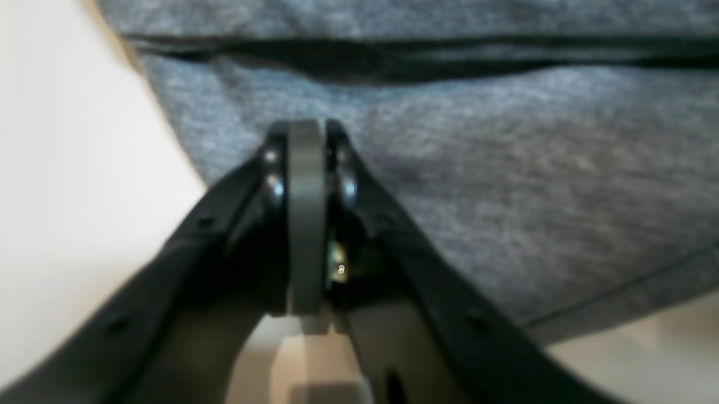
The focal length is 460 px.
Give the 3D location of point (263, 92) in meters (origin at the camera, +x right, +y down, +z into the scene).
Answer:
(-0.027, -0.031, 0.125)

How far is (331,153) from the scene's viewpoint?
106 mm

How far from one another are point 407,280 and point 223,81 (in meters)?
0.09

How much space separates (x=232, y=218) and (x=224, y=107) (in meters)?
0.05

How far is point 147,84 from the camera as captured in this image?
0.422ft

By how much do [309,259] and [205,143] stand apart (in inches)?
1.90

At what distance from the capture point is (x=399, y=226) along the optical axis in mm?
86

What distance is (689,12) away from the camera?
10.8cm

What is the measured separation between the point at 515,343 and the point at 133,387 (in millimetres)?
49

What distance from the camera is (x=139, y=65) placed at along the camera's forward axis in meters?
0.13

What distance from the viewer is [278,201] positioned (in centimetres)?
9.7

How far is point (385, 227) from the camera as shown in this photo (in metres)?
0.09

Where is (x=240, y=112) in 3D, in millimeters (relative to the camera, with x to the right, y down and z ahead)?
(-34, -25, 125)

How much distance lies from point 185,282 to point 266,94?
0.233 ft

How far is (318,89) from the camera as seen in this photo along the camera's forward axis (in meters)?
0.13

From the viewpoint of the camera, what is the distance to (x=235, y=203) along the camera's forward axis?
0.09 m

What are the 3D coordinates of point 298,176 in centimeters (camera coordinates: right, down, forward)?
(-1.3, -0.6, 9.7)
